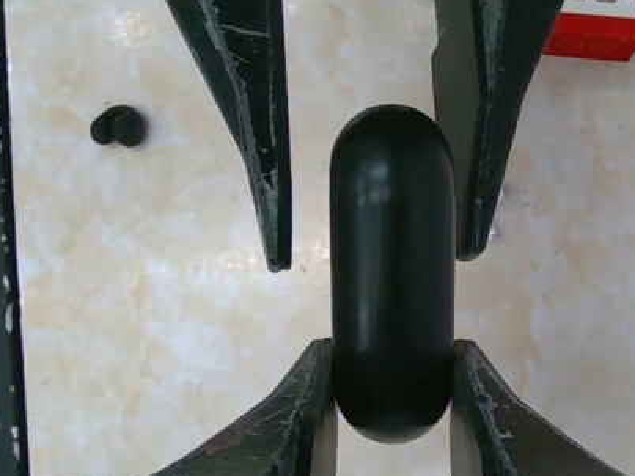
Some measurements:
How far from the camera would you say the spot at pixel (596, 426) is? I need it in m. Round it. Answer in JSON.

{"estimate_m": 0.31}

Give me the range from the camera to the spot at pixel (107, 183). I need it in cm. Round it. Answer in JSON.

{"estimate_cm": 37}

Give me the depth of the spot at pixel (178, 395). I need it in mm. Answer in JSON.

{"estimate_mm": 355}

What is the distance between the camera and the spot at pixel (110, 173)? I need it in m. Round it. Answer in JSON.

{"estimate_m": 0.37}

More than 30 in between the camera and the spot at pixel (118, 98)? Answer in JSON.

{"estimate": false}

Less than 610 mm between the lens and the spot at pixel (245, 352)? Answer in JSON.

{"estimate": true}

